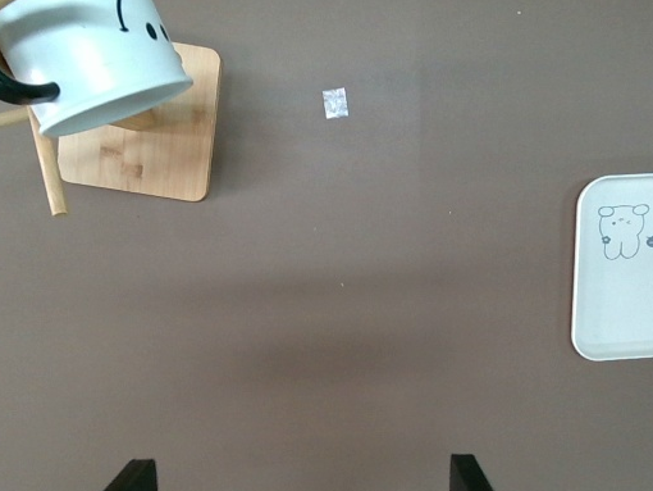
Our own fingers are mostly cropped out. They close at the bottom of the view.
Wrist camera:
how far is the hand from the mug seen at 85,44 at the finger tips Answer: 23.9 centimetres
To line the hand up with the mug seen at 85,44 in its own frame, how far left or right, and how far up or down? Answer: left: 12.1 centimetres and up: 17.6 centimetres
